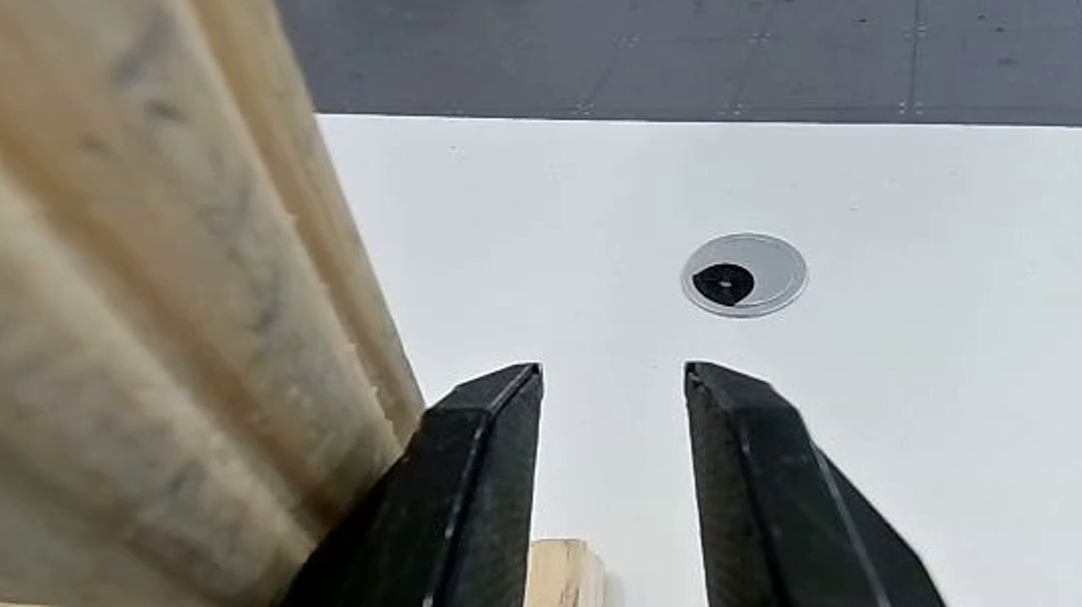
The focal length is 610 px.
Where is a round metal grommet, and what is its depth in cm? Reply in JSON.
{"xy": [748, 275], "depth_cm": 29.2}
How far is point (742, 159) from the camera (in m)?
0.356
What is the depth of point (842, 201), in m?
0.316
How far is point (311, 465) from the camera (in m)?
0.064
